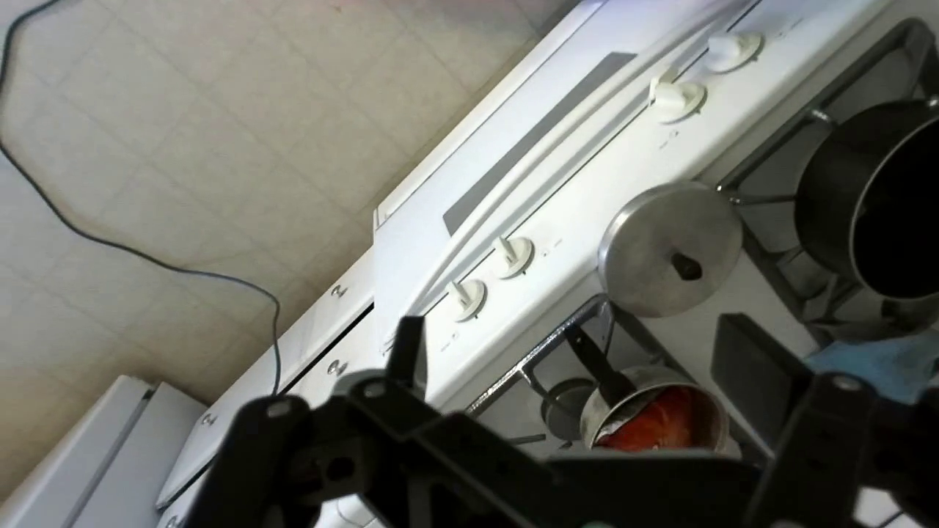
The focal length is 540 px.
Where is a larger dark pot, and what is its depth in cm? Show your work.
Pixel: (828, 198)
Endpoints: (866, 109), (866, 287)
Apparent size = 287 − 109 = 178 px
True size ≈ 16.8 cm
Depth = focal length × true size ÷ apparent size = 540 × 16.8 ÷ 178 = 51.0 cm
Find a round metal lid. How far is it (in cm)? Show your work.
Pixel: (660, 231)
Endpoints: (630, 312), (708, 186)
Apparent size = √((708 − 630)² + (312 − 186)²) = 148 px
True size ≈ 15.0 cm
Depth = focal length × true size ÷ apparent size = 540 × 15.0 ÷ 148 = 54.7 cm
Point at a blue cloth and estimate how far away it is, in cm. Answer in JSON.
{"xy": [874, 363], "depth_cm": 63.8}
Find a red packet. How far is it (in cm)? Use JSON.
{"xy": [652, 424], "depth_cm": 56.8}
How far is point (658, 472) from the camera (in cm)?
9.2
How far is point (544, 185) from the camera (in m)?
0.688
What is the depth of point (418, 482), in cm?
9.6
